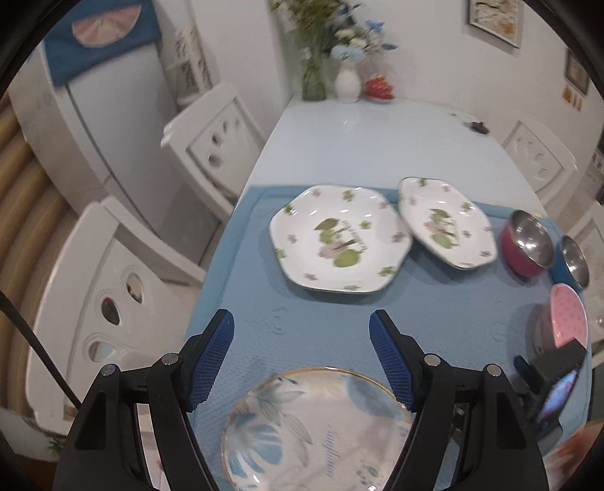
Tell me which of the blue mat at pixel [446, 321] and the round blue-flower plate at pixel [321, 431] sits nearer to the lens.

The round blue-flower plate.

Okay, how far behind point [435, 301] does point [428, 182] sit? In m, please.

~0.075 metres.

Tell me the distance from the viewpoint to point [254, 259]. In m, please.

~0.315 metres.

